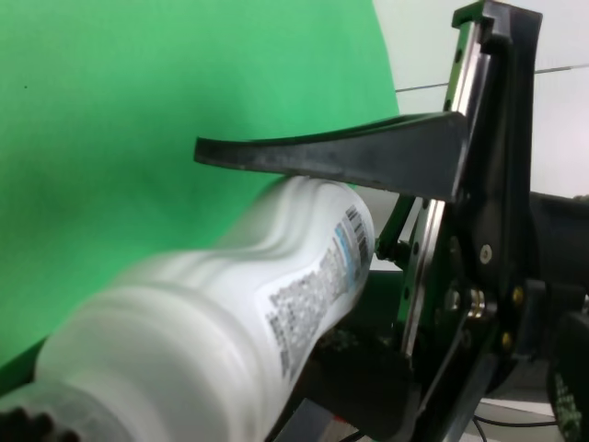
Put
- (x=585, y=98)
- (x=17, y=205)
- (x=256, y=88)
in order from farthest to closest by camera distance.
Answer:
(x=585, y=98), (x=256, y=88), (x=17, y=205)

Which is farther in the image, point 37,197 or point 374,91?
point 374,91

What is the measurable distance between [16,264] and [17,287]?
1.4cm

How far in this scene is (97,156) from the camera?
39.8cm

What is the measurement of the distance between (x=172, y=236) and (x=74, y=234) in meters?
0.09

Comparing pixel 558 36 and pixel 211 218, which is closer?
pixel 211 218

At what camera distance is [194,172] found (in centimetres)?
47.3

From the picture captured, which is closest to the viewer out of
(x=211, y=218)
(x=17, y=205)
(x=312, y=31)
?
(x=17, y=205)

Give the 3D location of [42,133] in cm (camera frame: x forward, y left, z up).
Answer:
(36.6, 16.2, 5.5)

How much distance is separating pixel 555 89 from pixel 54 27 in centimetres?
59.3

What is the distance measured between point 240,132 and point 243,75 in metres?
0.05

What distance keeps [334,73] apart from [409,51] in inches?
5.99

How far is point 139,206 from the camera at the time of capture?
0.43m

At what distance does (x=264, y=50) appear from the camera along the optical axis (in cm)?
54.8

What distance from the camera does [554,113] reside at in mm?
727

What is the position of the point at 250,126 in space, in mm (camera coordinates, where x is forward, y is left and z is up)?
(532, 40, 87)

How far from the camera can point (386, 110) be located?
760 mm

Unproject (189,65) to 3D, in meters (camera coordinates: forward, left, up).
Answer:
(0.468, 0.087, 0.127)

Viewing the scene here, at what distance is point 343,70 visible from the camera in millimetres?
669

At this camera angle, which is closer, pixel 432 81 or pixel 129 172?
pixel 129 172

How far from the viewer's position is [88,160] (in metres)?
0.39

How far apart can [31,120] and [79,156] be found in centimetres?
3.9

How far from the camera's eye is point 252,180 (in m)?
0.53
